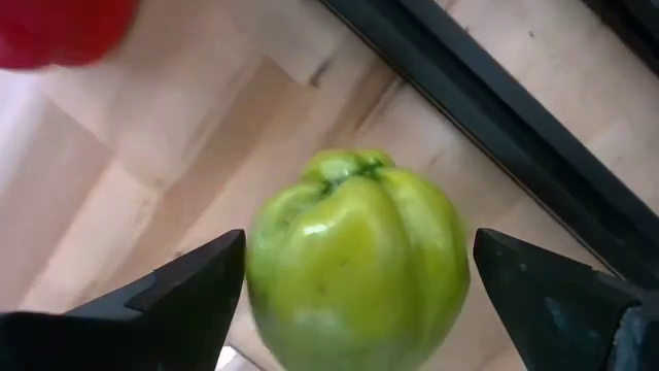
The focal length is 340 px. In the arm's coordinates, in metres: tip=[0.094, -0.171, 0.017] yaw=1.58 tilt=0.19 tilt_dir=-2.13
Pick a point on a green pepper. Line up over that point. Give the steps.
Green pepper: at (358, 253)
Where the gripper would land: (368, 244)
Error right in the image ≈ -0.001 m
Error up in the image ≈ 0.008 m, ignoring height (the point only appears below the landing spot because of the viewpoint)
Image right, in the arm's axes = (cos(yaw), sin(yaw)) = (cos(1.58), sin(1.58)) = (-0.009, 1.000)
Image up, in the arm's axes = (-sin(yaw), cos(yaw)) = (-1.000, -0.009)
Move = error right × image right + error up × image up = -0.001 × (-0.009, 1.000) + 0.008 × (-1.000, -0.009) = (-0.008, -0.001) m
Target = tip + move = (0.094, -0.171) + (-0.008, -0.001) = (0.086, -0.172) m
Distance to move = √((-0.008)² + (-0.001)²) = 0.008 m
Already lined up (within 0.02 m)? 0.008 < 0.02, so yes
